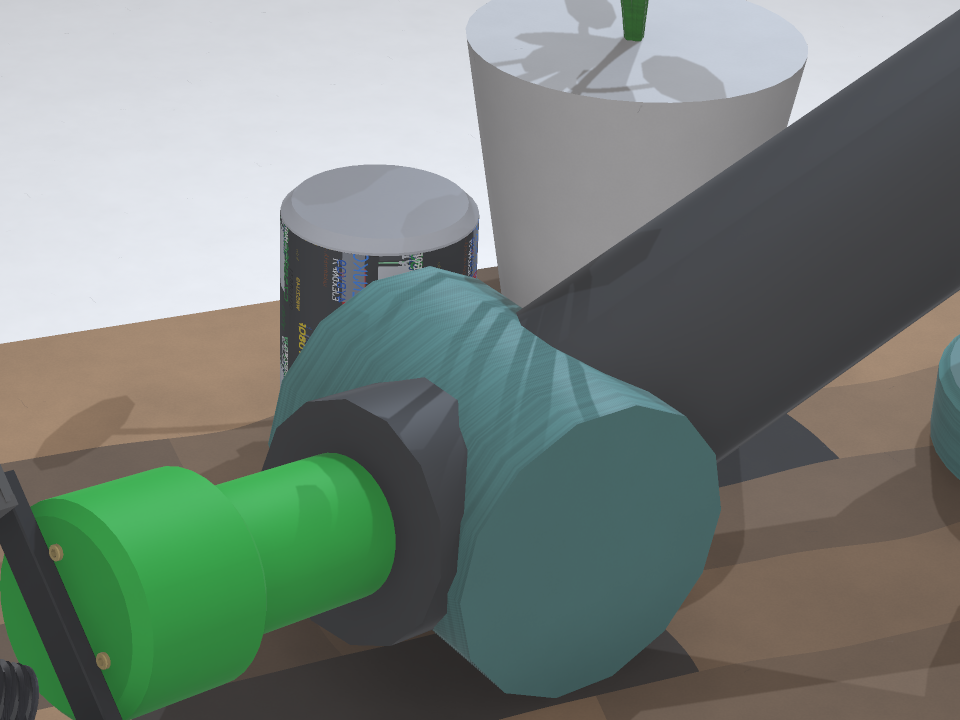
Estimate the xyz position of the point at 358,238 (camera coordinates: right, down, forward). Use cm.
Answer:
(-4.4, -4.4, 85.5)

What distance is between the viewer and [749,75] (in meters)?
0.96

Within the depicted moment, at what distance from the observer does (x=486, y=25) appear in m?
1.00

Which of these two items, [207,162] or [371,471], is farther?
[207,162]

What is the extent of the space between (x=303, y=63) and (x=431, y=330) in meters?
2.63

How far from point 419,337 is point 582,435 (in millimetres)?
79

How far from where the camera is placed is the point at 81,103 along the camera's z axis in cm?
322.7

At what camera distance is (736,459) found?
3.097 ft

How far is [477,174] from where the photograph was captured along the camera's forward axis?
307.2 cm

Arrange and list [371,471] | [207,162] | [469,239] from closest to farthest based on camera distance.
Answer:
[371,471]
[469,239]
[207,162]

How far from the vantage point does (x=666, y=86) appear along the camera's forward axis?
3.099ft

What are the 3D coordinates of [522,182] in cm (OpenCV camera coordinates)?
(1.7, -7.3, 97.6)

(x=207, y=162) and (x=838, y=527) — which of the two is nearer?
(x=838, y=527)

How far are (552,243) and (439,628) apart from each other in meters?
0.25

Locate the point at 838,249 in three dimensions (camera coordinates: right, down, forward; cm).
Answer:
(12.2, -3.7, 80.6)

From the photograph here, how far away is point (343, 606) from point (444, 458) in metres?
0.07

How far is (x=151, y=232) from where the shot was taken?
113.45 inches

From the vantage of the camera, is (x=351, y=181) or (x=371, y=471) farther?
(x=351, y=181)

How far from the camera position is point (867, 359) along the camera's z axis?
102.3 cm

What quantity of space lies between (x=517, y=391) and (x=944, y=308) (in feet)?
1.19

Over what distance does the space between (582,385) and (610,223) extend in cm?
20.7

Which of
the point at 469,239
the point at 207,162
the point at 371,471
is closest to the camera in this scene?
the point at 371,471

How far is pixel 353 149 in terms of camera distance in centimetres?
312.7
